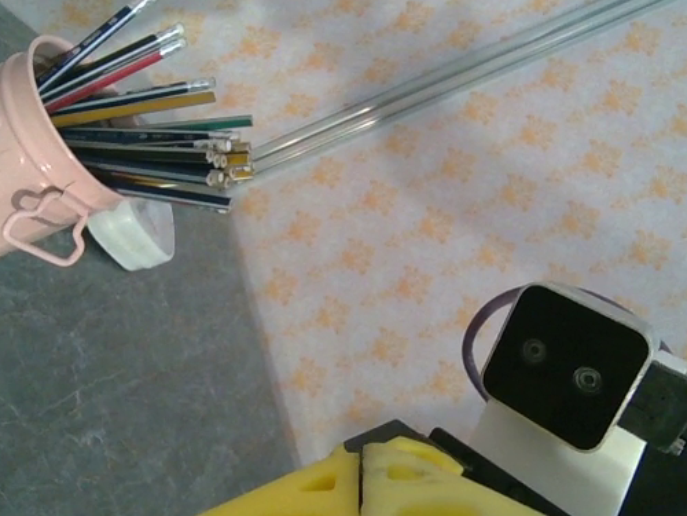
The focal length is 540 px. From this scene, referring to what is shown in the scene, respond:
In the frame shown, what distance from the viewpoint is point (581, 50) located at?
0.780 meters

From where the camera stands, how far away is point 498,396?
17.3 cm

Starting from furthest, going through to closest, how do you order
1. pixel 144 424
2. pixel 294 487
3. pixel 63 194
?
pixel 144 424, pixel 63 194, pixel 294 487

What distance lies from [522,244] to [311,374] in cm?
34.9

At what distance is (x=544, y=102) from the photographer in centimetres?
77.8

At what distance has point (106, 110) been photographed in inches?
13.30

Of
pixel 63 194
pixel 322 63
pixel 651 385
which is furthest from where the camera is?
pixel 322 63

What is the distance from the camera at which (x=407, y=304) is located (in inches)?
29.89

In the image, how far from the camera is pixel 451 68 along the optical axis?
2.603 ft

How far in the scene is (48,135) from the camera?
0.266 meters

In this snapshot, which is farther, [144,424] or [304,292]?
[304,292]

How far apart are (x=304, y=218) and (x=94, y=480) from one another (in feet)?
1.747

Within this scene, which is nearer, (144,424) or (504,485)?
(504,485)

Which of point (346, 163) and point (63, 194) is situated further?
point (346, 163)

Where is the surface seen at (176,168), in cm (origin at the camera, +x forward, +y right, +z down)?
(28.4, -8.6, -4.6)

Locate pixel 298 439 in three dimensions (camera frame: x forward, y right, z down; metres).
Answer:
(0.732, -0.061, 0.248)

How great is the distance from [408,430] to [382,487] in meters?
0.097

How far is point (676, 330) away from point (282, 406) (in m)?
0.518

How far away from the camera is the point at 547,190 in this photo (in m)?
0.748

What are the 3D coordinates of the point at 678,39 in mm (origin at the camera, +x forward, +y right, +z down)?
(749, 472, -309)

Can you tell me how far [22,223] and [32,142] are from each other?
5.0cm

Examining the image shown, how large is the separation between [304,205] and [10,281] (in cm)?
51.7

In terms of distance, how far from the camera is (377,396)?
2.421 ft
